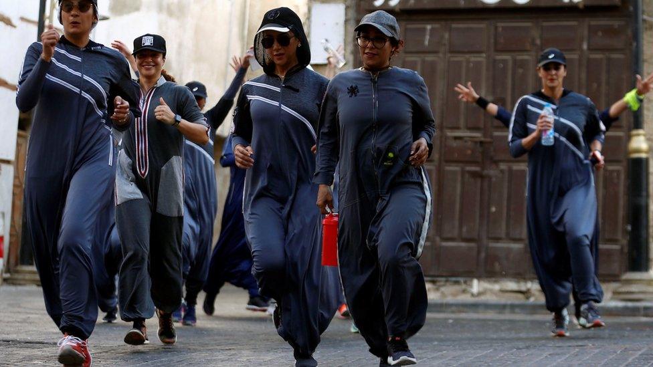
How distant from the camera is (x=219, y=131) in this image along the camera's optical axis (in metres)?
20.2

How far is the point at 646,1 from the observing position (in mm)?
15258

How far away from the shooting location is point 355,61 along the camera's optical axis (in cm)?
1641

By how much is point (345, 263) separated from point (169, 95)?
7.03 feet

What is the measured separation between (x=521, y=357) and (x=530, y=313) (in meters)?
6.85

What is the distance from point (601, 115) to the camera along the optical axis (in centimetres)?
1073

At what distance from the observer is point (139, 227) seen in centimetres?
771

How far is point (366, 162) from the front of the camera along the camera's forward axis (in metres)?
6.41

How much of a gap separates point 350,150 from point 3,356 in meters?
2.33

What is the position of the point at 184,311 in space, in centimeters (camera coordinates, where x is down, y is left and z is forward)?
(110, 123, 1080)

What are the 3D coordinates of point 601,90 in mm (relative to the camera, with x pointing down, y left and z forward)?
(-1121, -3311, 15102)

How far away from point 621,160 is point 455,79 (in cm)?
228

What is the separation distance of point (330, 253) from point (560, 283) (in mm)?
4292

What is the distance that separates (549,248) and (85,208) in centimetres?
493

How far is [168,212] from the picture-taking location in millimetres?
7863

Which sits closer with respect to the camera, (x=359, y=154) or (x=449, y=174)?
(x=359, y=154)

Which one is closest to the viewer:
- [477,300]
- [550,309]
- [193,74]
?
[550,309]

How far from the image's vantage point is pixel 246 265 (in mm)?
12039

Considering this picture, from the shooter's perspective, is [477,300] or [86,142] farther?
[477,300]

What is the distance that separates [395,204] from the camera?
6293 mm

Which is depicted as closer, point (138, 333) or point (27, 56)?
point (27, 56)

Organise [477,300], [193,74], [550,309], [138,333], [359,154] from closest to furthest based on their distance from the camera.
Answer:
1. [359,154]
2. [138,333]
3. [550,309]
4. [477,300]
5. [193,74]

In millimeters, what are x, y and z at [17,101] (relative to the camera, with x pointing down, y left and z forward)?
(-427, 1614, 6547)
